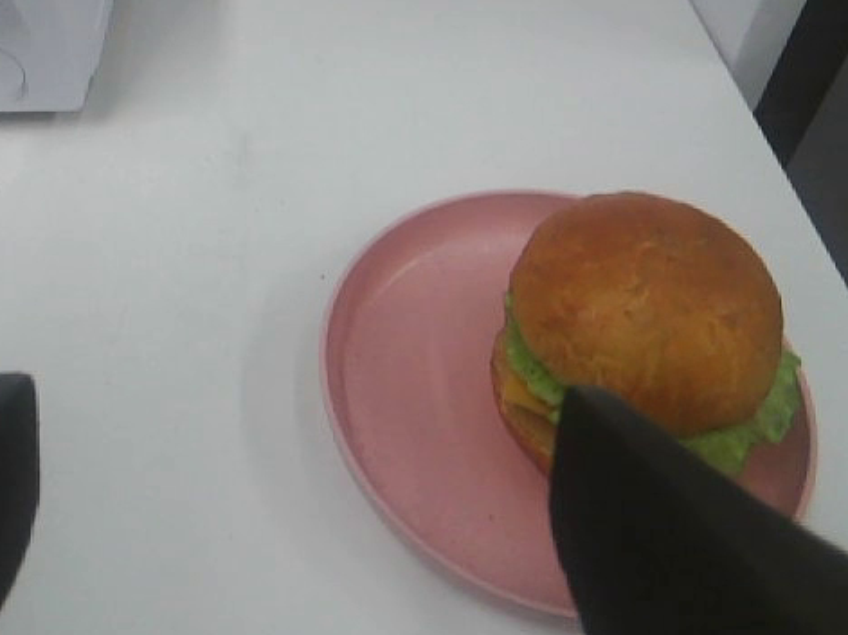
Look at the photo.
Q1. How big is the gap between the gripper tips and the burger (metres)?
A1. 0.223

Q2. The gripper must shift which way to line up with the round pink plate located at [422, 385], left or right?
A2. right

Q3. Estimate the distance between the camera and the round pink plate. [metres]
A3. 0.410

